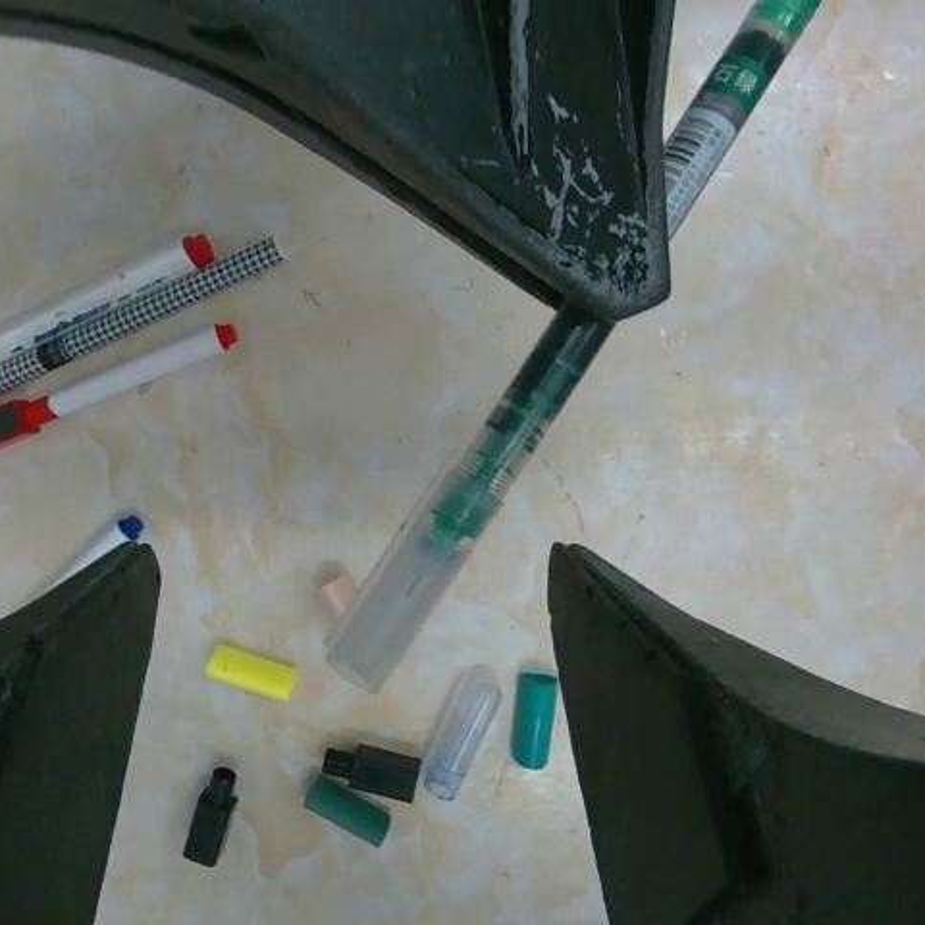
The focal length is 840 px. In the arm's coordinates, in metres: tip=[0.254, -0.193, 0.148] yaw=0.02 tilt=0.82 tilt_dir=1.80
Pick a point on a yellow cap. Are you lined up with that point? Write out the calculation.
Yellow cap: at (243, 669)
Spot straight below the gripper: (350, 570)
Error right in the image ≈ -0.065 m
Error up in the image ≈ -0.064 m
Image right, in the arm's axes = (cos(yaw), sin(yaw)) = (cos(0.02), sin(0.02)) = (1.000, 0.020)
Image up, in the arm's axes = (-sin(yaw), cos(yaw)) = (-0.020, 1.000)
Move = error right × image right + error up × image up = -0.065 × (1.000, 0.020) + (-0.064) × (-0.020, 1.000) = (-0.064, -0.065) m
Goal = tip + move = (0.254, -0.193) + (-0.064, -0.065) = (0.190, -0.258) m
Length of the move = √((-0.064)² + (-0.065)²) = 0.091 m
Lined up (within 0.02 m)? 0.091 ≥ 0.02, so no
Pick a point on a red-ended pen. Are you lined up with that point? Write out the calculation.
Red-ended pen: at (141, 278)
Spot straight below the gripper: (350, 570)
Error right in the image ≈ -0.101 m
Error up in the image ≈ 0.072 m
Image right, in the arm's axes = (cos(yaw), sin(yaw)) = (cos(0.02), sin(0.02)) = (1.000, 0.020)
Image up, in the arm's axes = (-sin(yaw), cos(yaw)) = (-0.020, 1.000)
Move = error right × image right + error up × image up = -0.101 × (1.000, 0.020) + 0.072 × (-0.020, 1.000) = (-0.102, 0.070) m
Goal = tip + move = (0.254, -0.193) + (-0.102, 0.070) = (0.152, -0.123) m
Length of the move = √((-0.102)² + 0.070²) = 0.124 m
Lined up (within 0.02 m)? 0.124 ≥ 0.02, so no
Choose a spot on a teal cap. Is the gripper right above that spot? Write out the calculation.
Teal cap: at (538, 685)
Spot straight below the gripper: (350, 570)
Error right in the image ≈ 0.036 m
Error up in the image ≈ -0.064 m
Image right, in the arm's axes = (cos(yaw), sin(yaw)) = (cos(0.02), sin(0.02)) = (1.000, 0.020)
Image up, in the arm's axes = (-sin(yaw), cos(yaw)) = (-0.020, 1.000)
Move = error right × image right + error up × image up = 0.036 × (1.000, 0.020) + (-0.064) × (-0.020, 1.000) = (0.037, -0.063) m
Goal = tip + move = (0.254, -0.193) + (0.037, -0.063) = (0.291, -0.256) m
Length of the move = √(0.037² + (-0.063)²) = 0.073 m
Lined up (within 0.02 m)? 0.073 ≥ 0.02, so no
